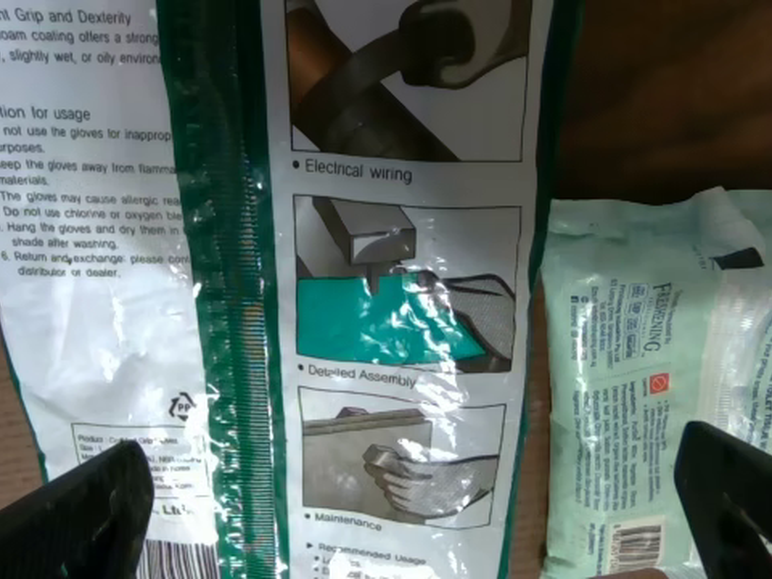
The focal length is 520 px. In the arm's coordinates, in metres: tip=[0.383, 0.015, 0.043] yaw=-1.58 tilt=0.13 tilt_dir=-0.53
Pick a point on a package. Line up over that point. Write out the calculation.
Package: pixel (261, 251)
Going straight down, the gripper lands at: (391, 392)
Offset right in the picture ≈ -0.028 m
Offset up in the picture ≈ 0.035 m
Picture right, in the arm's axes = (cos(yaw), sin(yaw)) = (cos(-1.58), sin(-1.58)) = (-0.009, -1.000)
Picture up, in the arm's axes = (-sin(yaw), cos(yaw)) = (1.000, -0.009)
Move = offset right × picture right + offset up × picture up = -0.028 × (-0.009, -1.000) + 0.035 × (1.000, -0.009) = (0.035, 0.028) m
Target = tip + move = (0.383, 0.015) + (0.035, 0.028) = (0.418, 0.043) m
Length of the move = √(0.035² + 0.028²) = 0.045 m
Lined up to begin with (within 0.02 m)? 0.045 ≥ 0.02, so no
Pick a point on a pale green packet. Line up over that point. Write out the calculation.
Pale green packet: pixel (660, 291)
Going straight down, the gripper lands at: (391, 392)
Offset right in the picture ≈ 0.063 m
Offset up in the picture ≈ 0.025 m
Picture right, in the arm's axes = (cos(yaw), sin(yaw)) = (cos(-1.58), sin(-1.58)) = (-0.009, -1.000)
Picture up, in the arm's axes = (-sin(yaw), cos(yaw)) = (1.000, -0.009)
Move = offset right × picture right + offset up × picture up = 0.063 × (-0.009, -1.000) + 0.025 × (1.000, -0.009) = (0.024, -0.063) m
Target = tip + move = (0.383, 0.015) + (0.024, -0.063) = (0.407, -0.048) m
Length of the move = √(0.024² + (-0.063)²) = 0.067 m
Lined up to begin with (within 0.02 m)? 0.067 ≥ 0.02, so no
